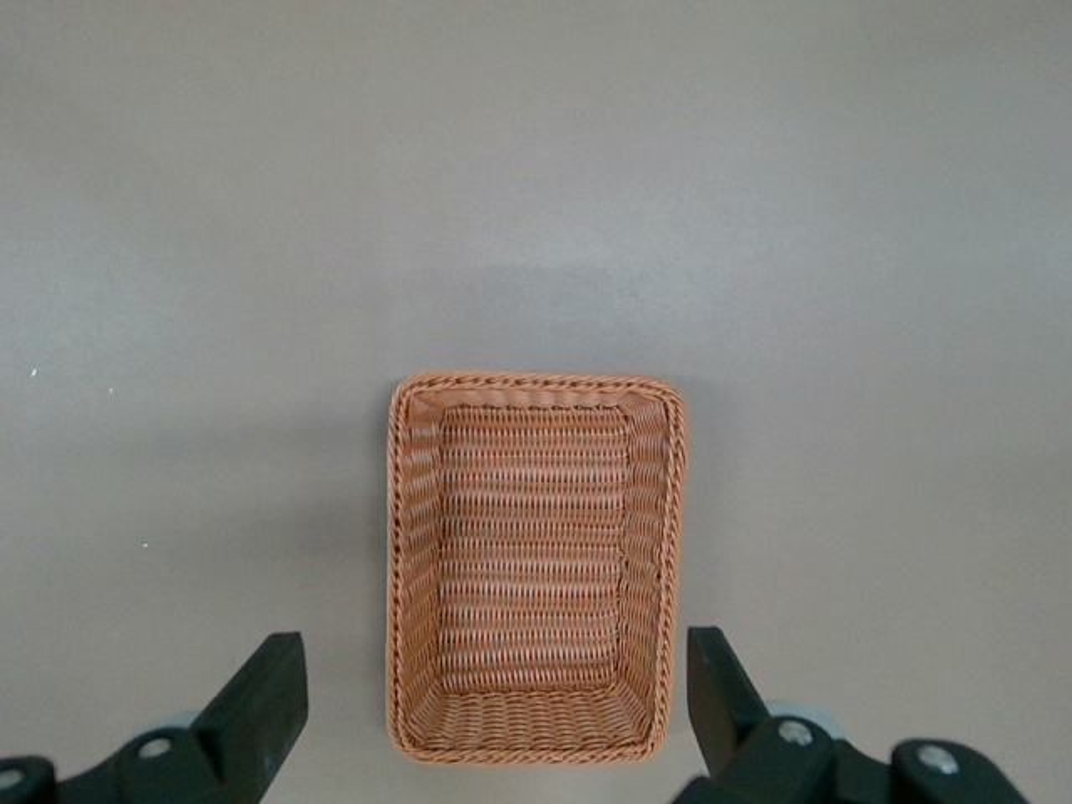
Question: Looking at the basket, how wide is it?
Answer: 9.4 inches

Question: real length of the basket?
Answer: 13.1 inches

